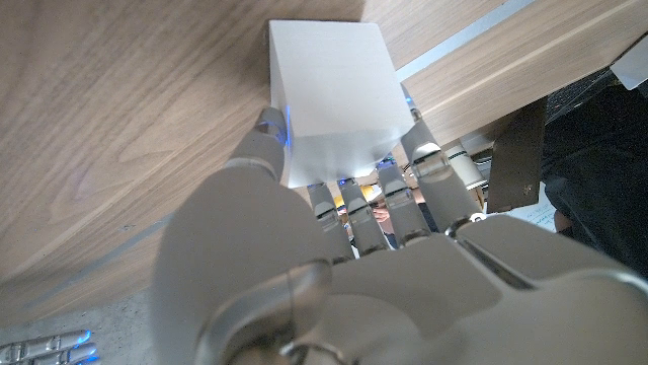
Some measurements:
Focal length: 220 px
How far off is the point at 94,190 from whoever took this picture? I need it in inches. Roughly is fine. 8 inches
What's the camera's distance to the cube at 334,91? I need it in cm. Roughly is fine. 11 centimeters
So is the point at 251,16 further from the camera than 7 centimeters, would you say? yes
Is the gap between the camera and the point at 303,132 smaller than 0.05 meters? no
